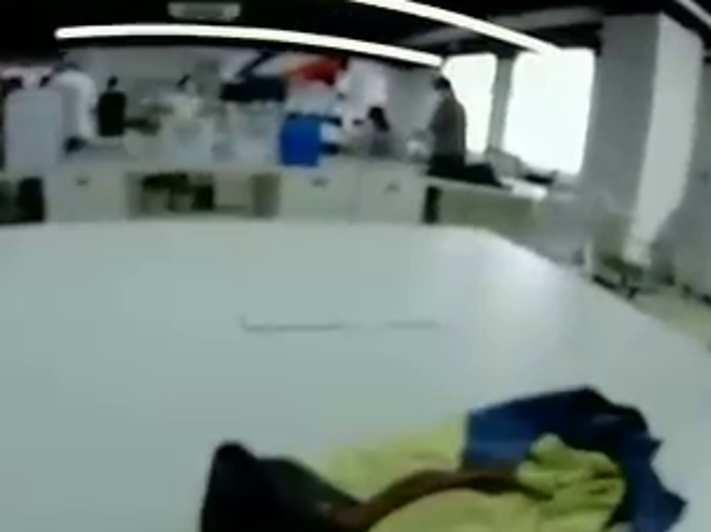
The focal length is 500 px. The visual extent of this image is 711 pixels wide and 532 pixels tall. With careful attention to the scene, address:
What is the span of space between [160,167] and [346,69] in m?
4.759

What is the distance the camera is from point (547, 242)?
2.683 metres

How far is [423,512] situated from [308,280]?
524mm

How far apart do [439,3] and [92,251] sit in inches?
223.29

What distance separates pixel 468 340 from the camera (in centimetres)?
61.8

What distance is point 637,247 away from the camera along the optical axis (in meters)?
3.738

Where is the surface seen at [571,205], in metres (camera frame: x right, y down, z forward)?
(1.218, -0.377, 2.640)

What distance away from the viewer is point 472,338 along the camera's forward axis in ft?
2.058

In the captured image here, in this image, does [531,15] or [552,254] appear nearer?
[552,254]

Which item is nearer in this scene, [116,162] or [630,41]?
[116,162]

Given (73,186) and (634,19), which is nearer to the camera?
(73,186)

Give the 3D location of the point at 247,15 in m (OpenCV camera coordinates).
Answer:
(-1.404, -3.449, 6.047)

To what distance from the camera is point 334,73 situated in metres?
6.373

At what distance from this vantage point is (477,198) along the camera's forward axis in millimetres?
3555

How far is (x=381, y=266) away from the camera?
2.976ft

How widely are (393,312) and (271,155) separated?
2105 millimetres

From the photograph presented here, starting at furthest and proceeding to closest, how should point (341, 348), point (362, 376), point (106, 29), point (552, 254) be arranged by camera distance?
point (106, 29), point (552, 254), point (341, 348), point (362, 376)

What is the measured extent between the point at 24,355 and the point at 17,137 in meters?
2.135

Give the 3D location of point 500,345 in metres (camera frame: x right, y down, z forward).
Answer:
(0.188, 0.099, 0.618)

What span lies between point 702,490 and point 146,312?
653mm

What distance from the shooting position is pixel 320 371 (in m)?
0.499

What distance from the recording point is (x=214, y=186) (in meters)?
5.007

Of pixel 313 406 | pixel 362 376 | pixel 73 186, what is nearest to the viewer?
pixel 313 406
